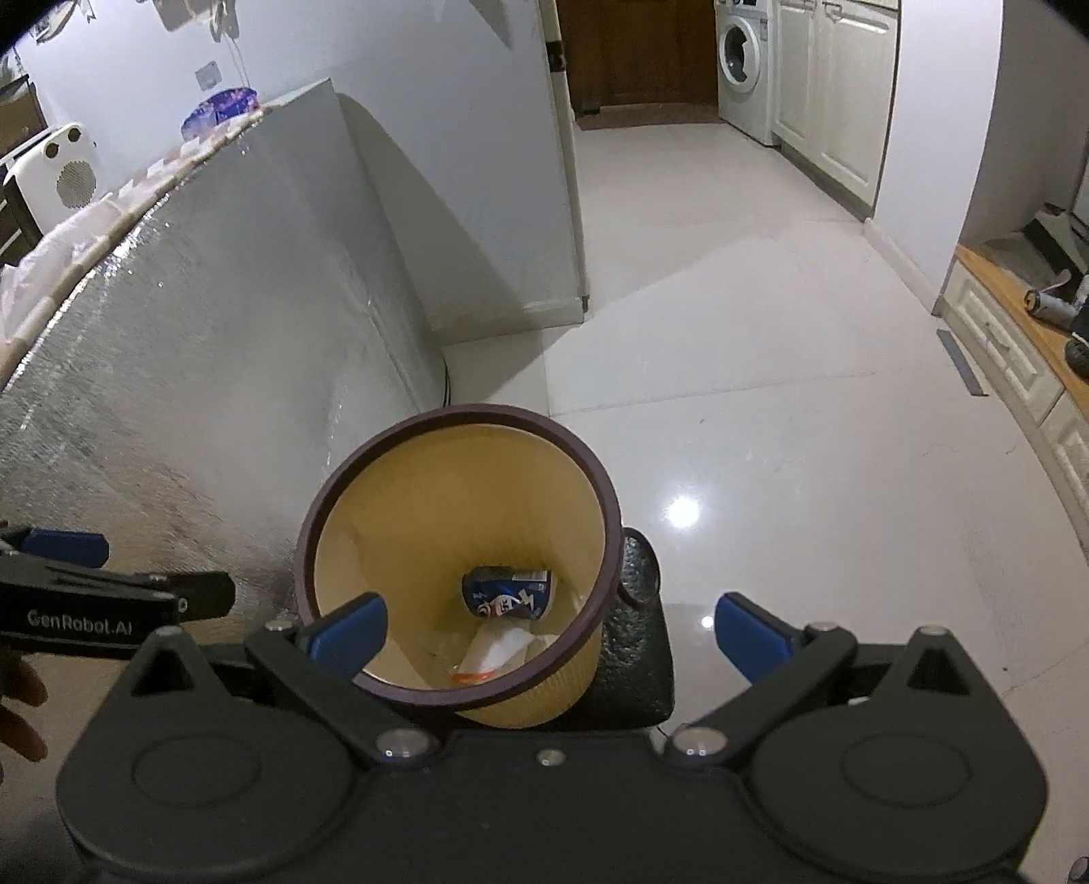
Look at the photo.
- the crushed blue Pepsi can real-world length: 10.2 cm
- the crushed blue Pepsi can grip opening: 5.3 cm
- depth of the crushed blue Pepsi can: 54.0 cm
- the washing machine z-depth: 176.0 cm
